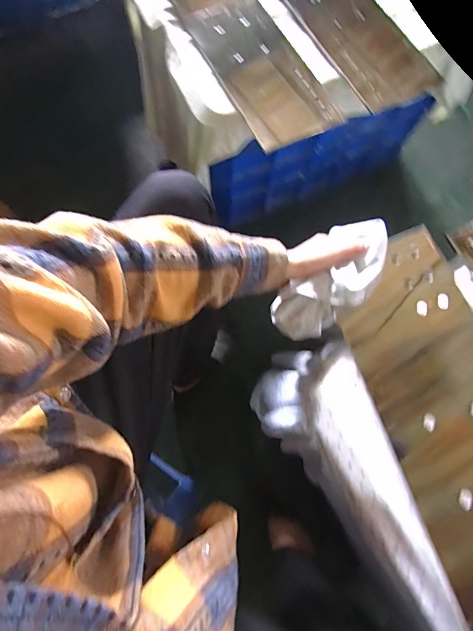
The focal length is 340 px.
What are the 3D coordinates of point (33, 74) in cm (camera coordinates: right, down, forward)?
(-67.3, -80.0, 104.9)

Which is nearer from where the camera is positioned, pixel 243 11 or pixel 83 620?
pixel 83 620

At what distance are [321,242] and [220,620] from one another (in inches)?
17.02

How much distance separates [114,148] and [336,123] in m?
0.980

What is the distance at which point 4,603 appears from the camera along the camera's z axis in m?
0.157

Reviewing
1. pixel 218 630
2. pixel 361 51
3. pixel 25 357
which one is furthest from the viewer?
pixel 361 51

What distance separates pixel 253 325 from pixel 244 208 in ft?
0.981

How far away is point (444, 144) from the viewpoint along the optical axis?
975mm

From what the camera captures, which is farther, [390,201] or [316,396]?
[390,201]

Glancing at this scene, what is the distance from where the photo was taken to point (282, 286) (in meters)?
0.467

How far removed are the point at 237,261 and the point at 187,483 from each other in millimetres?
525

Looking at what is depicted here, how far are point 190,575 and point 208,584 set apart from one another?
2.6 cm

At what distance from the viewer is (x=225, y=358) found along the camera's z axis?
0.896m

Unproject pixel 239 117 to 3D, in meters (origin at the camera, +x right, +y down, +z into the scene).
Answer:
(0.005, -0.326, 0.541)

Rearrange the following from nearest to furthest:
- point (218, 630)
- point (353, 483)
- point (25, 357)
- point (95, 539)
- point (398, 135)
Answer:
point (25, 357), point (95, 539), point (218, 630), point (353, 483), point (398, 135)

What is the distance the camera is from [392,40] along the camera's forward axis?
58.6 cm

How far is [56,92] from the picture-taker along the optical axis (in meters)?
1.075

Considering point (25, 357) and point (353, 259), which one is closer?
point (25, 357)

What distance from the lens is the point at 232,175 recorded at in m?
0.738

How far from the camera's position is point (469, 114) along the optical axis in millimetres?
975

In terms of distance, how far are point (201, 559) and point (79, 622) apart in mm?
176

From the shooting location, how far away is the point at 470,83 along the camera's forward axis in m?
0.680

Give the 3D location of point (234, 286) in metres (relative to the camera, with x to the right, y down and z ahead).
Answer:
(-0.003, -0.039, 0.428)
